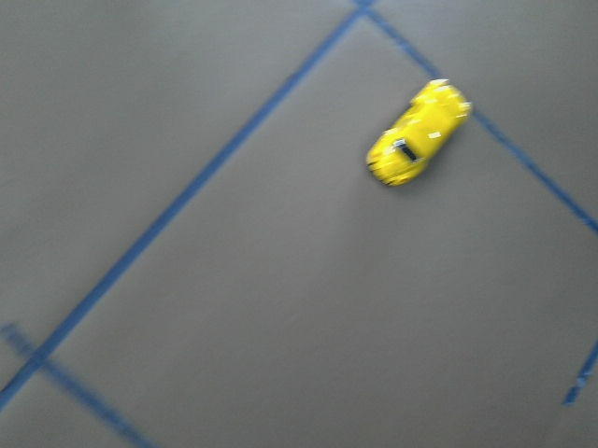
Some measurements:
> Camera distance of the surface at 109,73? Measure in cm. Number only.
35.5
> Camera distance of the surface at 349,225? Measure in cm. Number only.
37.8
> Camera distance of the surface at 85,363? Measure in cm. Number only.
32.5
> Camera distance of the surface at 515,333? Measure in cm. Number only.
39.4
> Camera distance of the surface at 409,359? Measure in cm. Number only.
37.2
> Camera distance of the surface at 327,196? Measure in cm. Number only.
37.8
